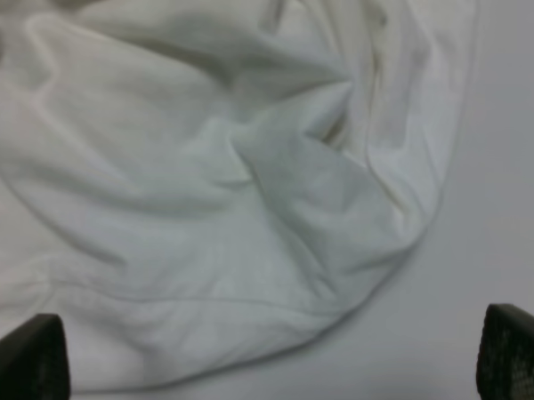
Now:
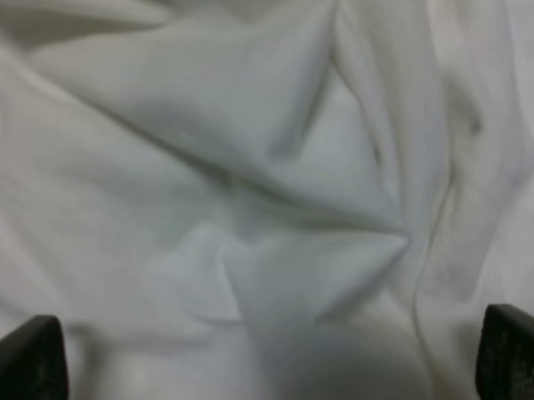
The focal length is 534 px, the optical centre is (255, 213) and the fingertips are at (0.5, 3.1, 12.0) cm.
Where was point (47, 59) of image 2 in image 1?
[90, 13]
